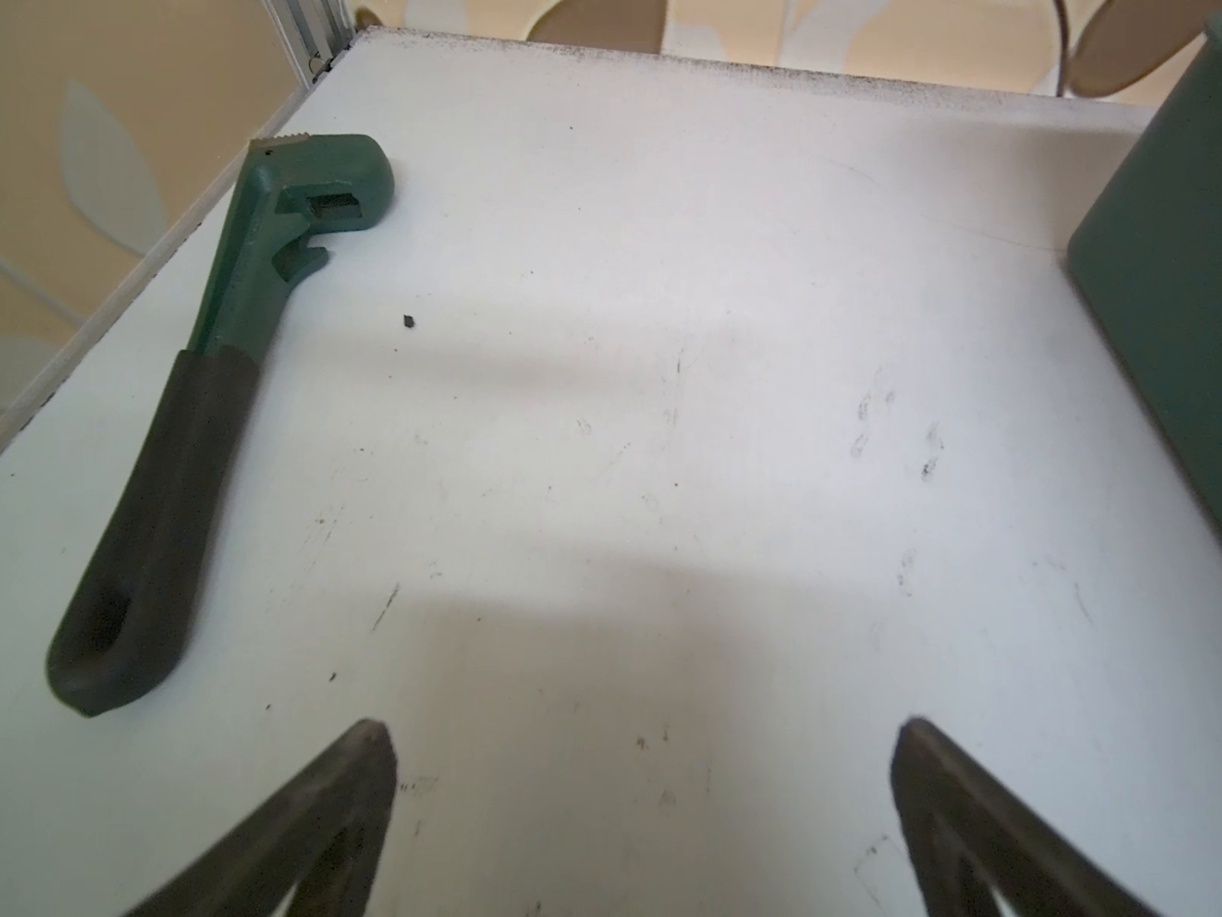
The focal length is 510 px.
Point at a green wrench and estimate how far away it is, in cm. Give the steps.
Pixel: (231, 318)
Endpoints: (105, 712), (336, 135)
Apparent size = √((336 - 105)² + (712 - 135)²) = 622 px
True size ≈ 21.8 cm
Distance from the camera = focal length · true size / apparent size = 510 · 21.8 / 622 = 17.9 cm
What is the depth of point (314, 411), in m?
0.184
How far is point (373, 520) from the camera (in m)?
0.164
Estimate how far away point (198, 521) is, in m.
0.155
